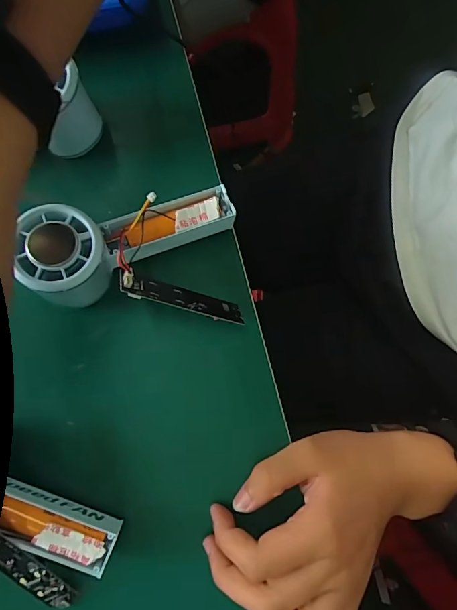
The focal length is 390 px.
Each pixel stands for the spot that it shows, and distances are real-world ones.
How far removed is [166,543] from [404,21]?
6.009 ft

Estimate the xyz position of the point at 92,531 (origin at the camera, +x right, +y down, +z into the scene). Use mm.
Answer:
(-84, 139, 242)

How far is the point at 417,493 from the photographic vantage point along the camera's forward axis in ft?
0.91

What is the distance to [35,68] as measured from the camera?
0.525ft

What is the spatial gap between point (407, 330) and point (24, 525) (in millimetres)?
381

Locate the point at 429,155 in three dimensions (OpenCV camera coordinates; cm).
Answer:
(21.6, -16.1, 42.4)

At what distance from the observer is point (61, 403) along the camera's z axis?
0.927 feet

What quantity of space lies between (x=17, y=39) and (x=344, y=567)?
12.25 inches

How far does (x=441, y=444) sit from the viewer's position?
11.40 inches

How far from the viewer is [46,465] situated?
27.0 centimetres

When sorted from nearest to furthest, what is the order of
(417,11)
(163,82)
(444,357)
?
(163,82)
(444,357)
(417,11)

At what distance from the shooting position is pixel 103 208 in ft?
1.03

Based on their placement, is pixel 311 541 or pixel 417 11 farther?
pixel 417 11

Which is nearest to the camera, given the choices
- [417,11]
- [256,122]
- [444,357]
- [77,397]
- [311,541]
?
[311,541]

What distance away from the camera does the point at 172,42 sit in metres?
0.34

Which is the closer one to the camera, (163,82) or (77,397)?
(77,397)

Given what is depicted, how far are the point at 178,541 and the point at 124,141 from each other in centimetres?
30.4

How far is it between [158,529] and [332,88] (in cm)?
175.8

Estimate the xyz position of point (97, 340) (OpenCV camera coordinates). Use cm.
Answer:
(-9.7, 2.6, 29.3)

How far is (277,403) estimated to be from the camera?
29.0 cm

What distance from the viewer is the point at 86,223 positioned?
0.25 m

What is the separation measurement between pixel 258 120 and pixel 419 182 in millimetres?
710
